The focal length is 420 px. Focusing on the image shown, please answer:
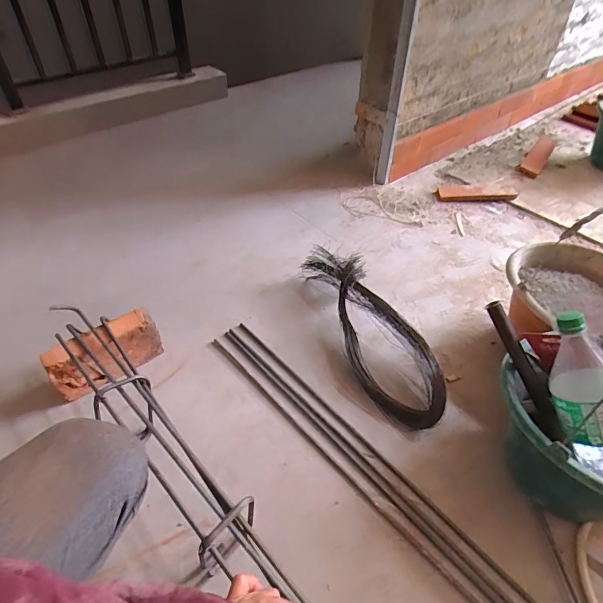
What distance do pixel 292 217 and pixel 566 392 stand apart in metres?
0.817

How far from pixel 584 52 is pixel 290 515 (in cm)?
239.5

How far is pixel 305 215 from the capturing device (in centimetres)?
119.3

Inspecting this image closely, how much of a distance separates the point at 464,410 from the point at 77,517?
63.1 centimetres

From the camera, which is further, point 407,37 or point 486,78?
point 486,78

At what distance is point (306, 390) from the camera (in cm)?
78.2

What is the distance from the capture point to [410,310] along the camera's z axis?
3.069 feet

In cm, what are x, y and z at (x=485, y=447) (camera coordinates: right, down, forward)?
(31.1, 24.7, 70.2)

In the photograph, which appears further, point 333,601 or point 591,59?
point 591,59

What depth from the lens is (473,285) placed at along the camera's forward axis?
3.291 ft

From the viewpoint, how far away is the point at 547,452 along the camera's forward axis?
20.14 inches

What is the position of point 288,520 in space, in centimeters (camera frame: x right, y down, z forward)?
(-2.0, 32.6, 61.8)

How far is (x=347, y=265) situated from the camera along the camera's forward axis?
92.8 centimetres

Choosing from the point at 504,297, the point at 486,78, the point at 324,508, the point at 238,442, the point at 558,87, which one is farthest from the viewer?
the point at 558,87

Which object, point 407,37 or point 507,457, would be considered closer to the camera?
point 507,457

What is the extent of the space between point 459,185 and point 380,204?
0.914ft

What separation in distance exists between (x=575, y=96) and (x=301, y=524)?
237.0cm

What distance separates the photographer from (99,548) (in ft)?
1.247

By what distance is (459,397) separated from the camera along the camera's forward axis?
77.7 centimetres

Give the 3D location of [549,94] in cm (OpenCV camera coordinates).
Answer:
(109.2, -91.3, 183.0)

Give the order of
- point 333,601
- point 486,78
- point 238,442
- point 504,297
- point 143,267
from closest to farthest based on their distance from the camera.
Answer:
point 333,601 < point 238,442 < point 504,297 < point 143,267 < point 486,78

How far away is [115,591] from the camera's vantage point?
0.356m

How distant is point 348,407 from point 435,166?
3.459 feet
